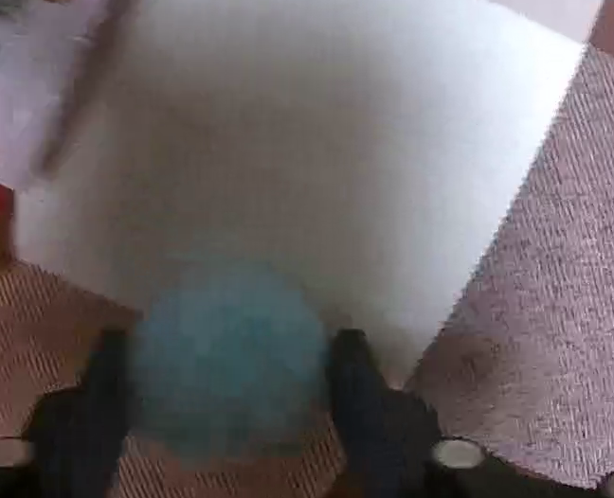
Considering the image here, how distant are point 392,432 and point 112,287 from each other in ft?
0.242

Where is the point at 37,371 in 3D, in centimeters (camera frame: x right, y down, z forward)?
(-6.6, 3.3, 13.3)

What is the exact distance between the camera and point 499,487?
0.078 metres

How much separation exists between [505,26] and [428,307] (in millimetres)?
66

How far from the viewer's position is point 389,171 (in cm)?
12.5

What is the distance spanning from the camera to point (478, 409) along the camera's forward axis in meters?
0.128

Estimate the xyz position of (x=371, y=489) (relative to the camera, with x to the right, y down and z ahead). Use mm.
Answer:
(11, 39, 88)

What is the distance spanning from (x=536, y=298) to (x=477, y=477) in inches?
2.32

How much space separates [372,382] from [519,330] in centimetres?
4.2

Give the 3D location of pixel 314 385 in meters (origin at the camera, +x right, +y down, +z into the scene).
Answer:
(0.002, 0.027, 0.114)

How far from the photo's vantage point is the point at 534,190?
0.410 feet

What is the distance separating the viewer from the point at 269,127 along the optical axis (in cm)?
12.6

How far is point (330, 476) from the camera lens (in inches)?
5.15

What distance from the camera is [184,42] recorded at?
0.126 m

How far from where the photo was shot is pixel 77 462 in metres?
0.082

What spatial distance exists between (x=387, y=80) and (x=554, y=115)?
0.133ft

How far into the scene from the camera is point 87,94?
0.422 ft

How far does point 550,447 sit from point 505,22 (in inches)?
3.97
